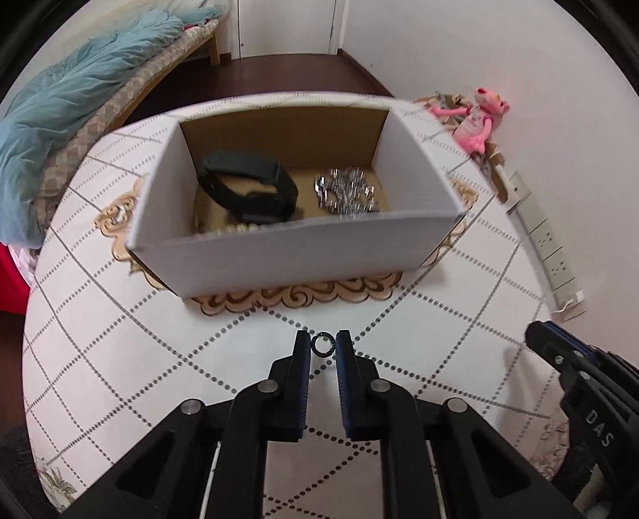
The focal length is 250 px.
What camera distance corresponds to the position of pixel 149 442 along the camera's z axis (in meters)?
0.040

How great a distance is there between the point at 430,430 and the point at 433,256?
15.8cm

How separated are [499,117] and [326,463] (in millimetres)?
891

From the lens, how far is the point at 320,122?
184 millimetres

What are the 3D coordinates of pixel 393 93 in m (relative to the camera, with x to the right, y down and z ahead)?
(0.407, -0.930, 1.136)

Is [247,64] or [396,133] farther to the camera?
[247,64]

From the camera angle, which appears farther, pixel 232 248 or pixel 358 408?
pixel 232 248

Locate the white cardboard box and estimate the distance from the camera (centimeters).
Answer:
(303, 256), 13.4 centimeters

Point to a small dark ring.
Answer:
(322, 346)

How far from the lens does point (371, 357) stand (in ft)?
0.494

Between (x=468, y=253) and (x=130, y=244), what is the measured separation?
0.811ft

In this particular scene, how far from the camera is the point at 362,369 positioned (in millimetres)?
84

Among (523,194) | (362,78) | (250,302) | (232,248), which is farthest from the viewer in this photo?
(362,78)

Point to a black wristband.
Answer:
[249,188]

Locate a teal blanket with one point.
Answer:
(65, 113)

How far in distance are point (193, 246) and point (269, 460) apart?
0.130 m

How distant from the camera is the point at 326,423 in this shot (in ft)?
0.420

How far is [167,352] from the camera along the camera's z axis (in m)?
0.138

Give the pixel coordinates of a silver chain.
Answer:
(346, 190)

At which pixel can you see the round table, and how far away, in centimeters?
(114,362), 12.6 centimeters

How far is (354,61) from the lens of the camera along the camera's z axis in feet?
4.886

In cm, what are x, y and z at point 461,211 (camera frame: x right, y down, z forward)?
(8.0, -2.8, 12.4)

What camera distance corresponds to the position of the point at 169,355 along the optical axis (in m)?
0.137
